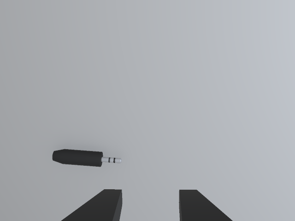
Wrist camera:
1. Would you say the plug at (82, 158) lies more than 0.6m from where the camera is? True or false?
false
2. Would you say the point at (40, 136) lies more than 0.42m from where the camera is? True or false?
false
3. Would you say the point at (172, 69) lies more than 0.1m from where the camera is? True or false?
true
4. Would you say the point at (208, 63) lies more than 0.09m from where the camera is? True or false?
true
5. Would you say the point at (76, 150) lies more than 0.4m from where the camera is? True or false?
false
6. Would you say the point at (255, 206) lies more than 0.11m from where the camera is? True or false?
true
